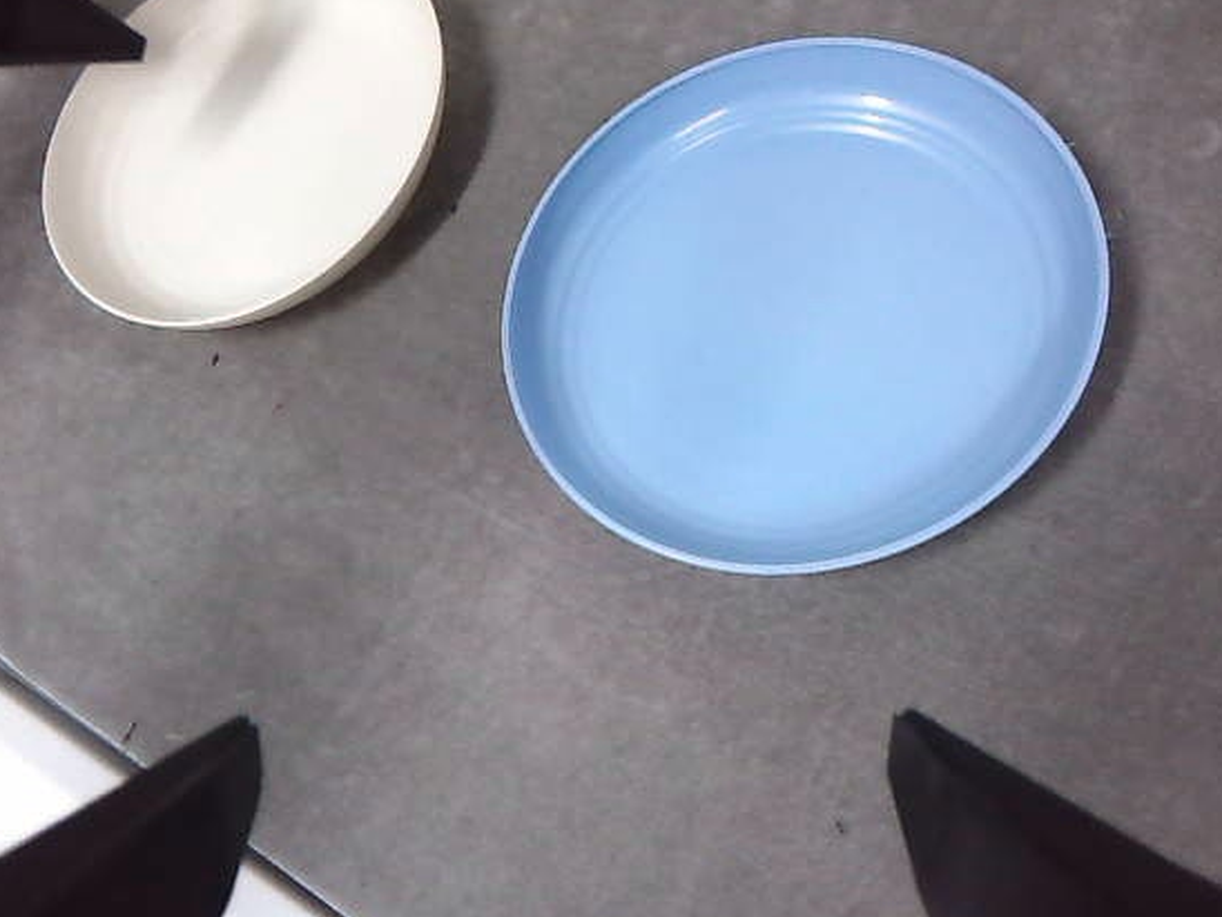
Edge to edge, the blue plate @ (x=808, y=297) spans 0.199 m.
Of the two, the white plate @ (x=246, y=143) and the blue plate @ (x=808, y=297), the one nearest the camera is the blue plate.
